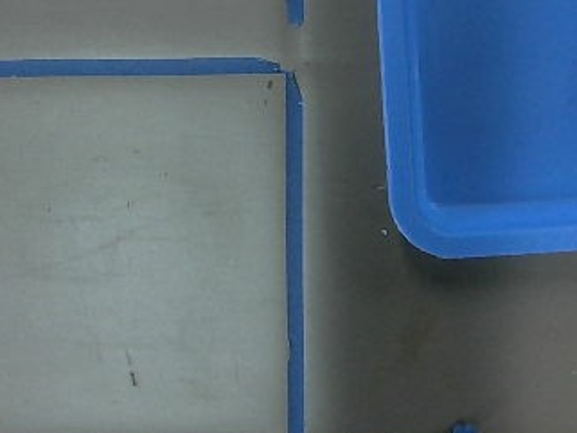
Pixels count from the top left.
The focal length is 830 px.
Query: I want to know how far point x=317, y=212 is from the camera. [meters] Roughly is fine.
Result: 0.50 m
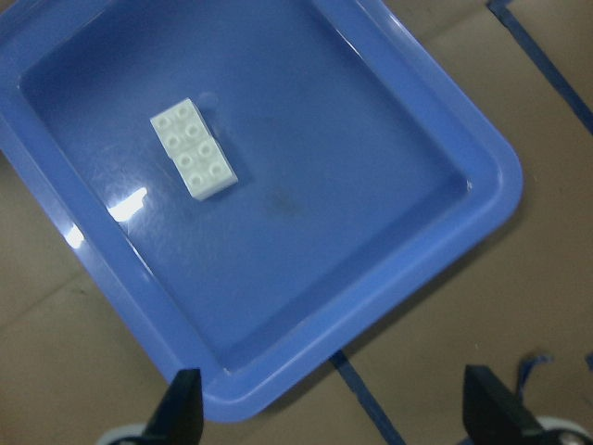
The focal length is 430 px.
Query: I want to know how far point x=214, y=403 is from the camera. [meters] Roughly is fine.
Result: 0.27 m
